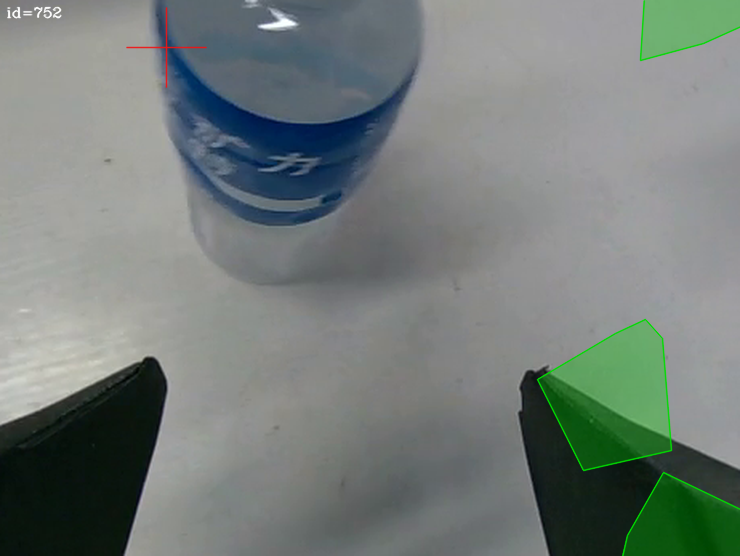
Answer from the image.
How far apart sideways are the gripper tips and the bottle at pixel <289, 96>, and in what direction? 1.0 centimetres left
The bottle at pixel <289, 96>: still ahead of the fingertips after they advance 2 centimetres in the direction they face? Yep
